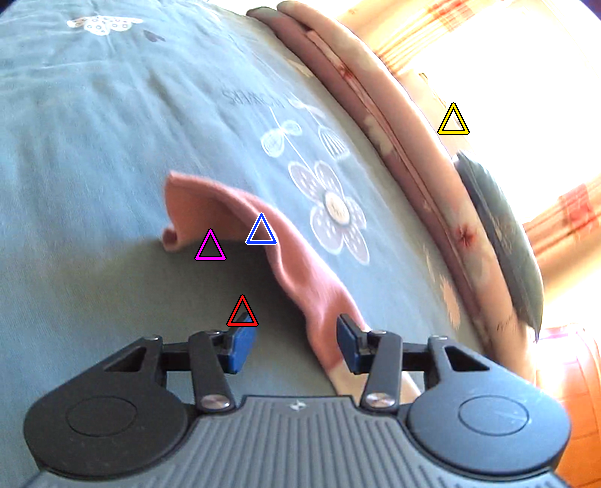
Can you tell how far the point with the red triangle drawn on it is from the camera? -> The point with the red triangle drawn on it is at a depth of 8.4 inches.
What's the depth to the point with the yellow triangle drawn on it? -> As far as I can tell, the point with the yellow triangle drawn on it is 72.7 inches from the camera.
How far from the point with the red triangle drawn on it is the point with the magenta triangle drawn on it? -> distance from the point with the magenta triangle drawn on it to the point with the red triangle drawn on it is roughly 2.3 inches
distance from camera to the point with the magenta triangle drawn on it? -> The point with the magenta triangle drawn on it sits 8.7 inches from the camera.
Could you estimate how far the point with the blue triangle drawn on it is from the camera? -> The depth of the point with the blue triangle drawn on it is 6.9 inches.
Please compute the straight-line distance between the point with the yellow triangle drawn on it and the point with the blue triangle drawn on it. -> distance from the point with the yellow triangle drawn on it to the point with the blue triangle drawn on it is roughly 93.8 inches
